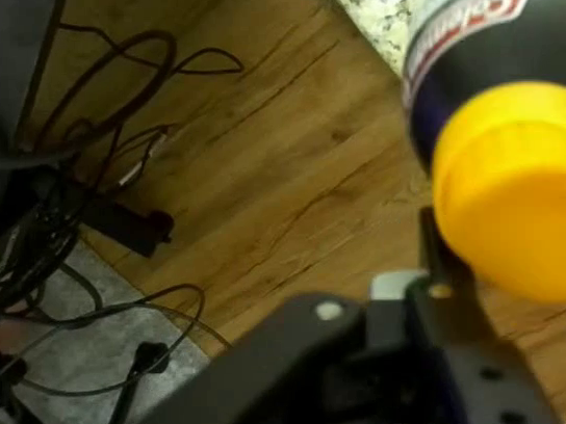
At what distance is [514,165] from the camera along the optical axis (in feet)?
0.37

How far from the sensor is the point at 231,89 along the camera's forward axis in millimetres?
1361

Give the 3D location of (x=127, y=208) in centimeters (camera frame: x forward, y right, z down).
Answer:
(156.3, -30.2, -0.9)

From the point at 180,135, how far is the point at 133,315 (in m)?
0.44

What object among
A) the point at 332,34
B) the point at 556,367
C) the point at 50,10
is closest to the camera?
the point at 50,10

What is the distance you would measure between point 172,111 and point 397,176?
1.408 ft

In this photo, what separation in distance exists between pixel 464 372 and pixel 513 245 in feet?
0.10

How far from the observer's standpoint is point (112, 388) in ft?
5.78

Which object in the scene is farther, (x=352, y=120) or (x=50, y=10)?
(x=352, y=120)

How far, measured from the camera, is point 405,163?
52.61 inches

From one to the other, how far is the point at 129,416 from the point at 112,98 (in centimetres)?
79.3

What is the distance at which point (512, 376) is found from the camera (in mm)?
95

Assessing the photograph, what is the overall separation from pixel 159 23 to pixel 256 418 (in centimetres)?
130.4

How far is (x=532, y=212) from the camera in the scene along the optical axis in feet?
0.38

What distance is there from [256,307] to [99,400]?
460 mm

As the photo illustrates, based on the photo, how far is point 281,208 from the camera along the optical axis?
1.47m

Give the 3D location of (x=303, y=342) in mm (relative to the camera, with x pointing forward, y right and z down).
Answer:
(113, 3, 19)

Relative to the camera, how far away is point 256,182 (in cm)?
145.1

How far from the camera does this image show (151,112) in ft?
4.72

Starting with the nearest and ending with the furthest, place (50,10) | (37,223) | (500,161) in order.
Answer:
(500,161) → (50,10) → (37,223)

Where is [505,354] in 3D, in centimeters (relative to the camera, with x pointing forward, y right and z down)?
(10.0, 2.9, 1.9)

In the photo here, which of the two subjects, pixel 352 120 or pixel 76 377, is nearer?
pixel 352 120

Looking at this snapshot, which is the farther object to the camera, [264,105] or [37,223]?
[264,105]
